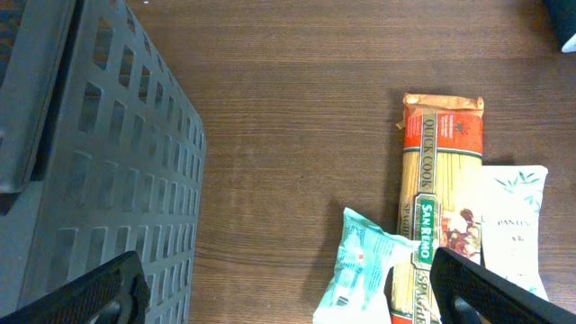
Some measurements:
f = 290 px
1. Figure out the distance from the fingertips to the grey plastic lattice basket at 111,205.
12.2 cm
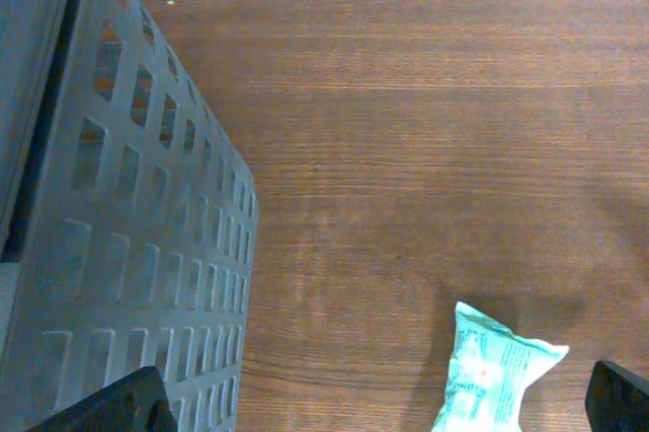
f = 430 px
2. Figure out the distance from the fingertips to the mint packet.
23.7 cm
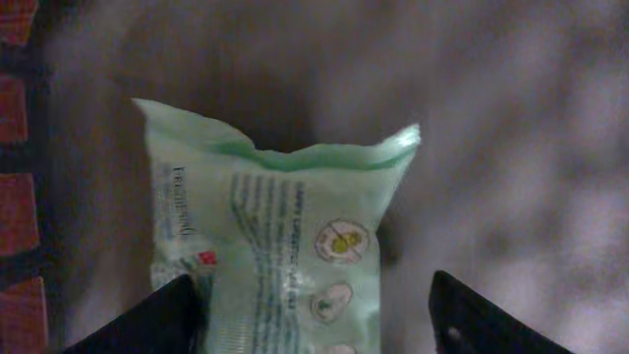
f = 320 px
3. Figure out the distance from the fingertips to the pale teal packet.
2.6 cm
